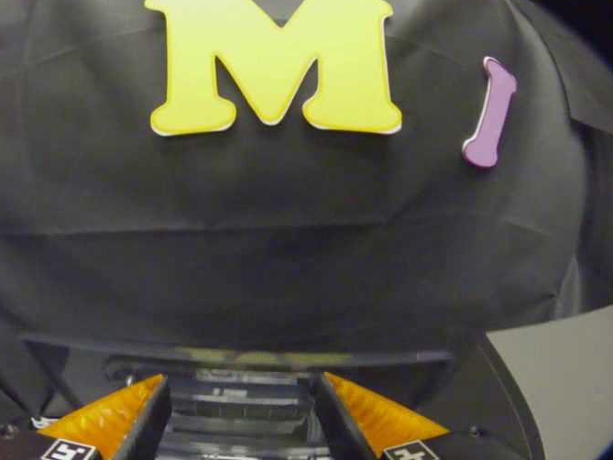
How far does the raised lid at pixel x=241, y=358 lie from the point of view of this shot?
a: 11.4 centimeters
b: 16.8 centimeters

b: 16.8 centimeters

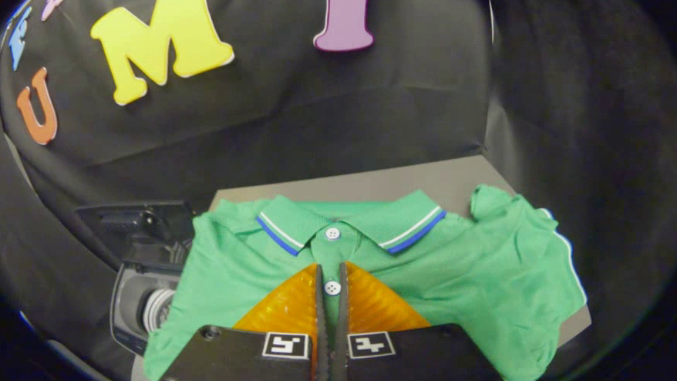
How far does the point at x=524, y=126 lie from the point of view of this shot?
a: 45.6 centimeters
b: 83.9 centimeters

a: 45.6 centimeters

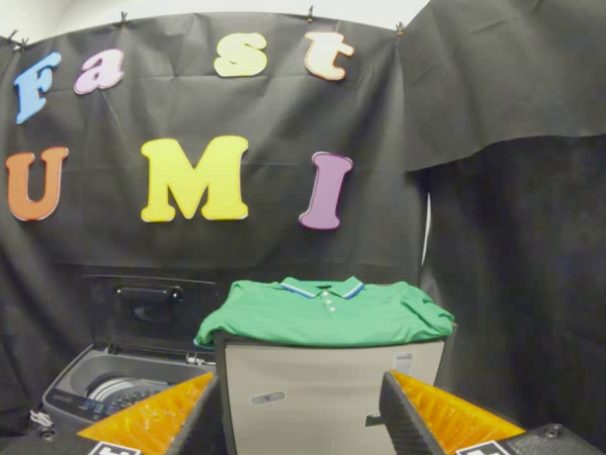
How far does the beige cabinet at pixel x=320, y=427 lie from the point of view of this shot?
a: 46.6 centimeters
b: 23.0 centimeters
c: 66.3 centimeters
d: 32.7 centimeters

a: 46.6 centimeters

